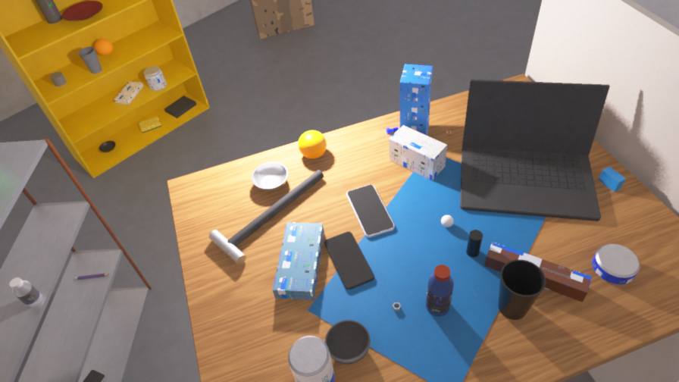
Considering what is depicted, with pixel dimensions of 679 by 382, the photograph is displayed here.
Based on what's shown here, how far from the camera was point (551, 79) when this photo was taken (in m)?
1.45

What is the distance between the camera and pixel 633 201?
3.890 ft

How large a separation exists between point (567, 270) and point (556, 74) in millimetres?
647

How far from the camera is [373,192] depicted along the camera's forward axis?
4.136ft

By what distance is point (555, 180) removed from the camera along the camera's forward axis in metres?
1.23

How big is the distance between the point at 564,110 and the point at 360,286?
2.157ft

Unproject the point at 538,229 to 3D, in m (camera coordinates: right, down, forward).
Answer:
(0.458, 0.088, 1.154)

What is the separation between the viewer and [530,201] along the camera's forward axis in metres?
1.19

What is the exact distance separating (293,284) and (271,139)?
1.73 meters

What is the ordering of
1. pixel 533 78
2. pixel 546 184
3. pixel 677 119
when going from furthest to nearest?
pixel 533 78 → pixel 546 184 → pixel 677 119

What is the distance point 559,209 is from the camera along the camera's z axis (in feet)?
3.84

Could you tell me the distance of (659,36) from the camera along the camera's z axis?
106.8 centimetres

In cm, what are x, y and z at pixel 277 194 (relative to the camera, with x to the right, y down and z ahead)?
(-16.0, 0.9, 129.5)

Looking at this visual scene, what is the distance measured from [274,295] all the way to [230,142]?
1.76m

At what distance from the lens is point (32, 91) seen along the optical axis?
2.31m

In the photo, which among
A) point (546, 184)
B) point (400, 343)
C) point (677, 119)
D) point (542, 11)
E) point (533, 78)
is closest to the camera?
point (400, 343)

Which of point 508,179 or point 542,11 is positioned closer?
point 508,179

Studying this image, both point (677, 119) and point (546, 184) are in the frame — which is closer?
point (677, 119)

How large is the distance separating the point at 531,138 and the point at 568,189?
0.532ft

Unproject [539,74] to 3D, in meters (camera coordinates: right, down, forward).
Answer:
(0.598, -0.349, 1.502)

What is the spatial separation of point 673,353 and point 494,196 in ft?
2.18

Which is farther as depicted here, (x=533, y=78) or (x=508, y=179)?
(x=533, y=78)

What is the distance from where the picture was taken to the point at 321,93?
9.634ft
